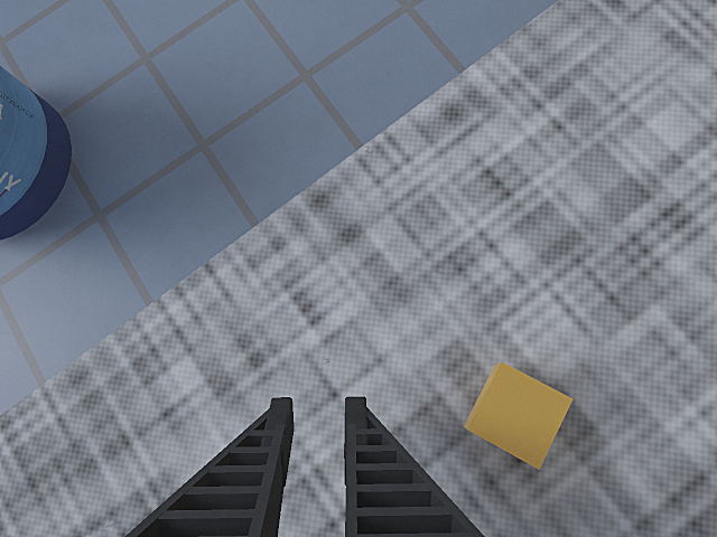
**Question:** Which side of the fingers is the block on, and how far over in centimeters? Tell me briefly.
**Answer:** It's 5.6 centimeters right.

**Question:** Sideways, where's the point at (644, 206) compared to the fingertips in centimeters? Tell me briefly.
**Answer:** Something like 10.8 centimeters right.

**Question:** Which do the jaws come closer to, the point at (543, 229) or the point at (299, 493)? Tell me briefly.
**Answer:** The point at (299, 493) — that one's closer.

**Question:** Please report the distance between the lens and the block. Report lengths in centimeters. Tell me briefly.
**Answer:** It's 16.4 centimeters away.

